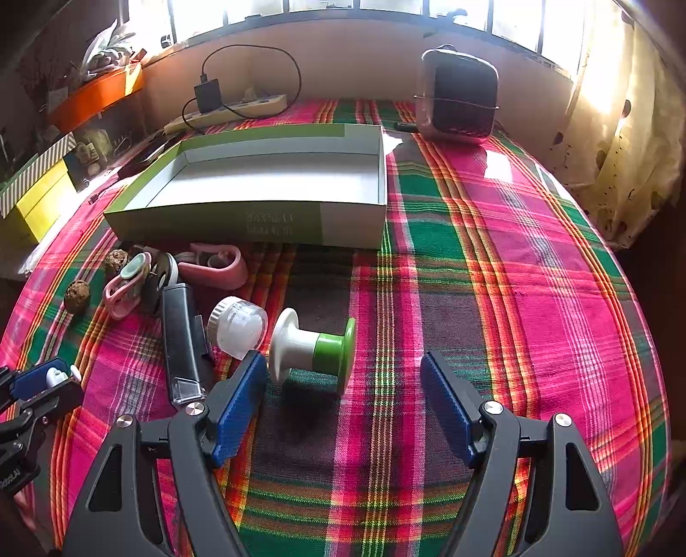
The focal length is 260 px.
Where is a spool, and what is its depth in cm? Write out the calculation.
Pixel: (299, 348)
Endpoints: (270, 343), (353, 358)
Size in pixels = sqrt((353 - 270)**2 + (358 - 343)**2) = 84 px
Real size ~ 3.3 cm
Depth = focal length * real size / size in pixels = 260 * 3.3 / 84 = 10.2 cm
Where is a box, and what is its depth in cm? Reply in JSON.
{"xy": [303, 182], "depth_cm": 21.9}
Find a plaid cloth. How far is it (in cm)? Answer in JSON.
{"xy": [489, 269], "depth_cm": 15.8}
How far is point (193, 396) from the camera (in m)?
0.087
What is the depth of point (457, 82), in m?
0.226
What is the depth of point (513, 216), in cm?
19.6
